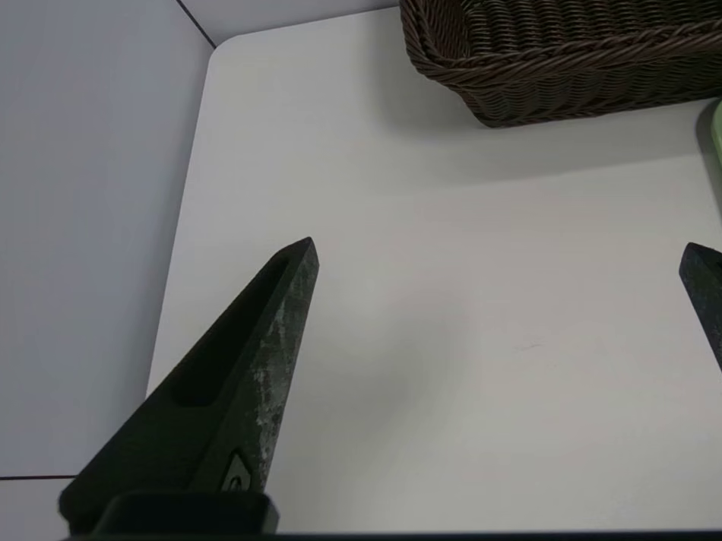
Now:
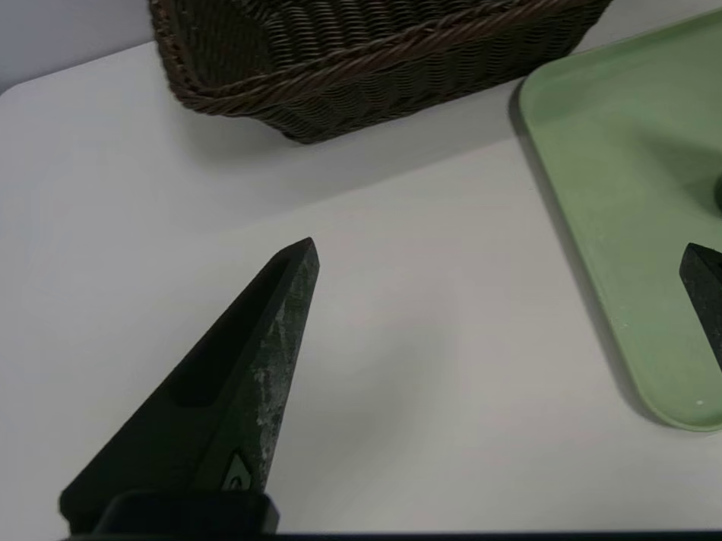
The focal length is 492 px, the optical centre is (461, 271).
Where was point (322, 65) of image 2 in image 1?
[556, 53]
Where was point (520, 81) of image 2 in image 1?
[714, 101]
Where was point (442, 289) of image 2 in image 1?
[609, 286]
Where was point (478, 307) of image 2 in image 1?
[643, 310]
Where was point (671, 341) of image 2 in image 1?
out of view
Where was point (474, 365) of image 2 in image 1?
[632, 365]
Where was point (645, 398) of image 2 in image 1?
out of view
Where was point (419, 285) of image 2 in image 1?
[586, 278]
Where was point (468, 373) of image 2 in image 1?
[625, 371]
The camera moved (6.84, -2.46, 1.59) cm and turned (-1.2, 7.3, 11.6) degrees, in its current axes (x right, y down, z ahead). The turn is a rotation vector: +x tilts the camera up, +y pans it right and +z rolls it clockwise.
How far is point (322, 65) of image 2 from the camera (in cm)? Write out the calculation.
Same point in image 1: (556, 53)
Lens distortion: small
Without the rotation = (556, 53) rotated by (1.2, -7.3, -11.6) degrees = (447, 35)
Disparity in x = 447 - 322 = 125 px
Pixels from centre = 447 - 461 = -14 px
Depth = (focal length * move right - pixels from centre * move ahead) / disparity = (492 * 6.84 - (-14) * 1.59) / 125 = (3365.28 - (-22.26)) / 125 = 3387.54 / 125 = 27.1 cm
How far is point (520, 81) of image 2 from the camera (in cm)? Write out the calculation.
Same point in image 1: (714, 101)
Lens distortion: small
Without the rotation = (714, 101) rotated by (1.2, -7.3, -11.6) degrees = (604, 59)
Disparity in x = 604 - 520 = 84 px
Pixels from centre = 604 - 461 = 143 px
Depth = (focal length * move right - pixels from centre * move ahead) / disparity = (492 * 6.84 - 143 * 1.59) / 84 = (3365.28 - 227.37) / 84 = 3137.91 / 84 = 37.4 cm
